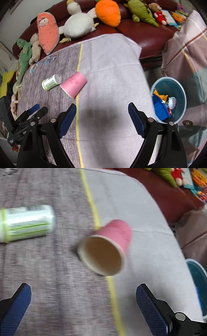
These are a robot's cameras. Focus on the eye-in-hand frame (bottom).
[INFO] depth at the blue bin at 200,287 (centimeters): 53
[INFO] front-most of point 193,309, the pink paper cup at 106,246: pink paper cup at 106,246
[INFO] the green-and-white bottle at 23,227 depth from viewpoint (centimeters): 19
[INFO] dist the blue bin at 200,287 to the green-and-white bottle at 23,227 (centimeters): 67
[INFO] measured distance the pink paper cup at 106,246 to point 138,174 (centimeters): 72
